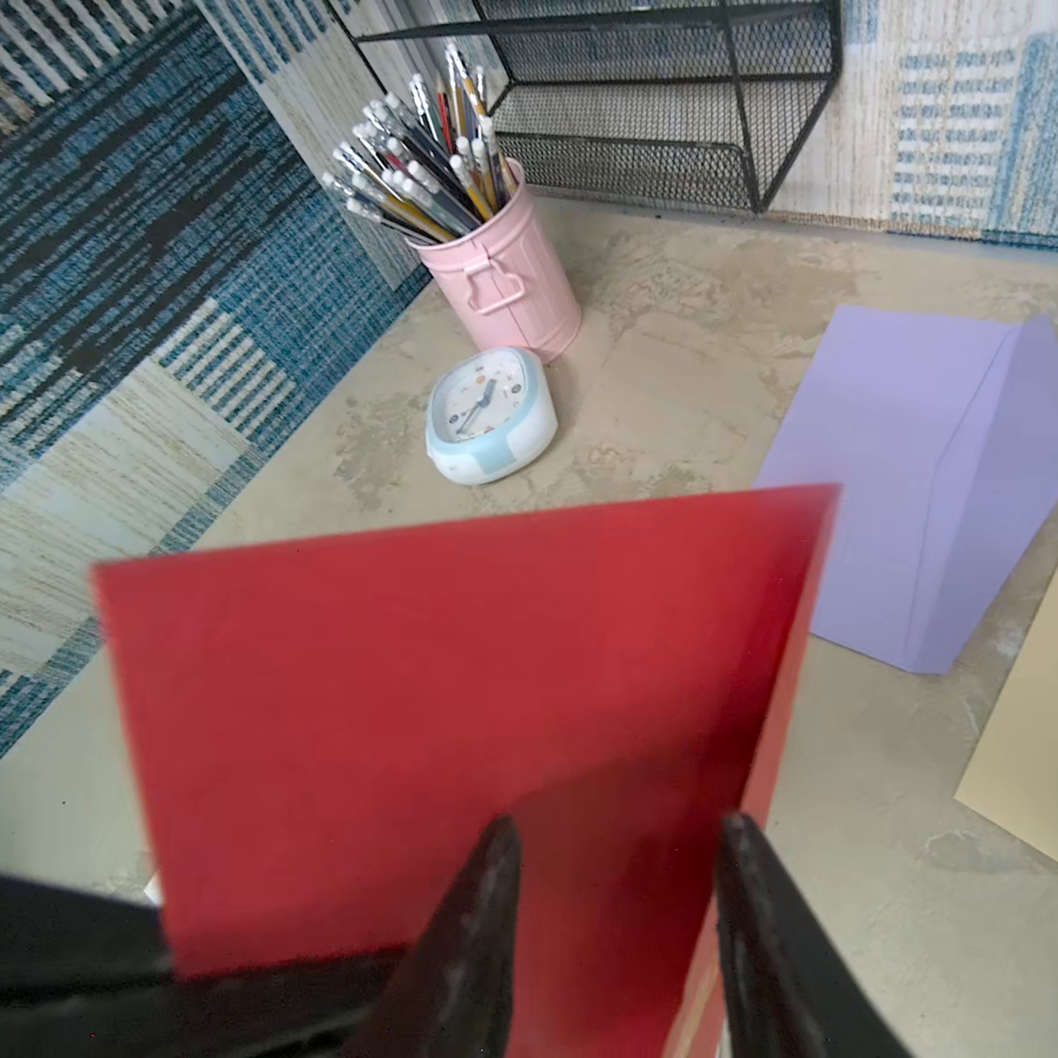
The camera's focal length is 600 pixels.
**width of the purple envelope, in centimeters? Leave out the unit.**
14.8

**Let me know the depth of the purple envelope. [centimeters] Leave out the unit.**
35.3

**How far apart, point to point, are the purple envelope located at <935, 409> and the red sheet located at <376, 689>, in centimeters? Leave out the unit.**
36.2

